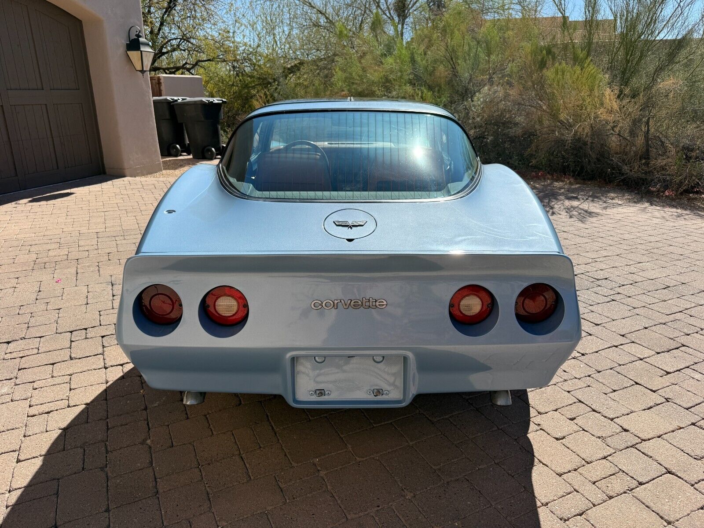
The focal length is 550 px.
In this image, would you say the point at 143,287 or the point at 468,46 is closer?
the point at 143,287

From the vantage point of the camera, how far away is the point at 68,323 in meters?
3.82

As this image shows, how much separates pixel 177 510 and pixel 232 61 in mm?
15933

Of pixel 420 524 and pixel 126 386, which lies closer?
pixel 420 524

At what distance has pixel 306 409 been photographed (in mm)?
2822

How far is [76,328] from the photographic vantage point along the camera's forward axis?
12.3ft

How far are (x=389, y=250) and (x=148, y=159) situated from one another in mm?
9098

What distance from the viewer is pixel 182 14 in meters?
17.1

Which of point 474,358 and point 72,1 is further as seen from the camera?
point 72,1

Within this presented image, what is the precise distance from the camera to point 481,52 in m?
10.4

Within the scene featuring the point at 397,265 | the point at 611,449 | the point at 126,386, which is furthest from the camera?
the point at 126,386

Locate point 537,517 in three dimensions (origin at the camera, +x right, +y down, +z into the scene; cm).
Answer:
(73, 99, 213)

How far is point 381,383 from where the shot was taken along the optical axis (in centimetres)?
222

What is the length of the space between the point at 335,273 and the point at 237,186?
3.12 ft

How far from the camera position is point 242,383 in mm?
2211

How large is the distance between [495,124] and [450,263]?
874cm

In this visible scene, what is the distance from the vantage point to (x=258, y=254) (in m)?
2.05

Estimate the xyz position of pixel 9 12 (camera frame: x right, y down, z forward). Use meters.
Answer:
(-5.04, -3.70, 8.01)

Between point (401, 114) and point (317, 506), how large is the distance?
2.05m

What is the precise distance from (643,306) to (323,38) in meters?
13.6

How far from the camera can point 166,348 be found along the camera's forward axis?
6.95ft

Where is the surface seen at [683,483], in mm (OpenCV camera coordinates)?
(1404, 928, 2307)

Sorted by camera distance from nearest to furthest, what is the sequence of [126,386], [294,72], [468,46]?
1. [126,386]
2. [468,46]
3. [294,72]
